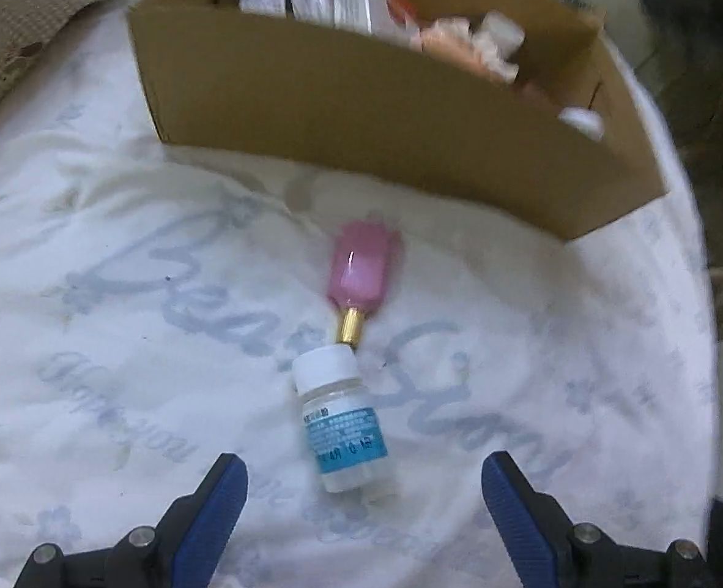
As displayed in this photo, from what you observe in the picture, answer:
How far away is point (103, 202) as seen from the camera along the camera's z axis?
0.513 ft

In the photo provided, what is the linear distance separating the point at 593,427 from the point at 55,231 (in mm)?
315

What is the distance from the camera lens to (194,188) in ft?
0.566

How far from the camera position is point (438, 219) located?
0.206 meters

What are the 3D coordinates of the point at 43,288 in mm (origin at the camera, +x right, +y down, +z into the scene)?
(-149, -10, 131)

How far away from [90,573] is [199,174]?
0.178 m

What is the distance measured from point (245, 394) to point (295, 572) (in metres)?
0.075

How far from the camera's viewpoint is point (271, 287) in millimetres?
164

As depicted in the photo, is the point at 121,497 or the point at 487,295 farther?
the point at 487,295

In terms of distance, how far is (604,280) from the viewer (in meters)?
0.231

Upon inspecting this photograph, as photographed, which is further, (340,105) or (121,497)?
(340,105)

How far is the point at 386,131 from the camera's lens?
0.172 metres

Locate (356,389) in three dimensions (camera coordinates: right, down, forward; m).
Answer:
(-0.002, 0.035, 0.136)

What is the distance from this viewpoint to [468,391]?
17.0 centimetres

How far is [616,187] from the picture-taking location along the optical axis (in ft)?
0.557

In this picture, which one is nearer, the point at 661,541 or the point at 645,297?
the point at 661,541

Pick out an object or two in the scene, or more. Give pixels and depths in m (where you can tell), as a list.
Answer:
- small clear bottle (343, 421)
- pink bottle (361, 274): 0.168 m
- cardboard box (363, 109): 0.159 m

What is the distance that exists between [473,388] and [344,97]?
0.485 ft
